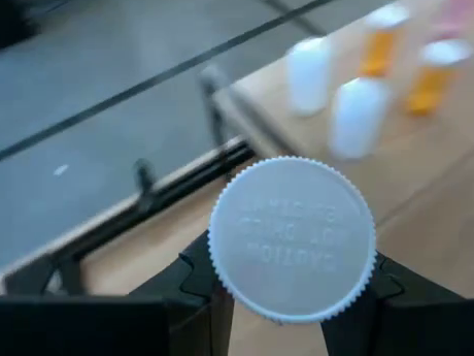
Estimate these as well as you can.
To centre the yellow bottle at <446, 52> in the photo, should the yellow bottle at <446, 52> be slid left or right, as seen from the camera? Return JSON. Answer: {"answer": "left"}
If fog creeps into the image from the top edge, which of the yellow bottle at <446, 52> or the white cap at <291, 235> is swallowed first? Return JSON. Answer: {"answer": "the yellow bottle"}
Does the white cap at <291, 235> fail to be farther from the lens than the yellow bottle at <446, 52>? Return JSON. Answer: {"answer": "yes"}
If they were matching objects, which would take up fewer pixels in this wrist-camera shot, the yellow bottle at <446, 52> or the white cap at <291, 235>? Return JSON. Answer: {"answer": "the yellow bottle"}
Turned upside down by a half turn, would the image show the yellow bottle at <446, 52> in its left half? Return JSON. Answer: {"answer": "yes"}
